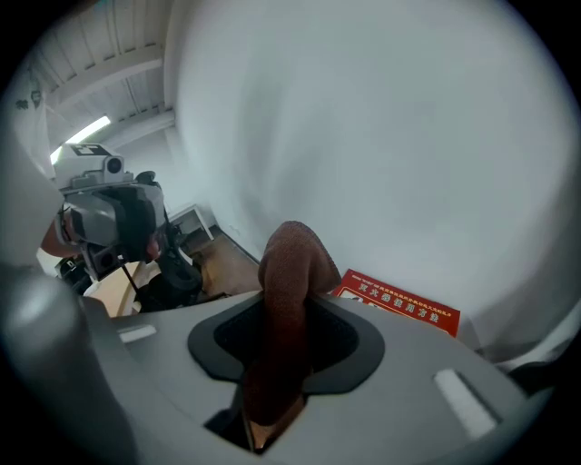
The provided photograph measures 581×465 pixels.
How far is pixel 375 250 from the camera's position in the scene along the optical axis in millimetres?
340

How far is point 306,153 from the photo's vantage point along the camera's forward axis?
367 millimetres

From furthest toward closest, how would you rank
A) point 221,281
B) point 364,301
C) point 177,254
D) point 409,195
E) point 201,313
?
point 221,281 → point 177,254 → point 364,301 → point 409,195 → point 201,313

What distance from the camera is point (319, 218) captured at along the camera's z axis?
1.481ft

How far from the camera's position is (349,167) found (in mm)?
296

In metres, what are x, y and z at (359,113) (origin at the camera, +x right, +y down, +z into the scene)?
(0.144, -0.242, 0.215)

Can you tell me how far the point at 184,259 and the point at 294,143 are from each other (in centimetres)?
93.6

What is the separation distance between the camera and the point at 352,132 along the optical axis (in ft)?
0.812

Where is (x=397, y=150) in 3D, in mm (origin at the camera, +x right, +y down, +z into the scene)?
(207, -156, 203)

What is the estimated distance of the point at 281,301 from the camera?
0.094 m

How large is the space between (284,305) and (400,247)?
332 mm

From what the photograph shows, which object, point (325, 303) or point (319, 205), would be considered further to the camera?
point (319, 205)

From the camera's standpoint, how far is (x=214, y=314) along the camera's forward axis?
0.208 ft

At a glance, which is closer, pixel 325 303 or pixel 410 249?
pixel 325 303

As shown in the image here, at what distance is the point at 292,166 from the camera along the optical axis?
42.9 centimetres

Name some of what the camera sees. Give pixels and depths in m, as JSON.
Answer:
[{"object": "brown cloth", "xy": [291, 272], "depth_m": 0.098}]

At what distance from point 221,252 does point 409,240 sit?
195.6cm

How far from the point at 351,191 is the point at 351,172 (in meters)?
0.048
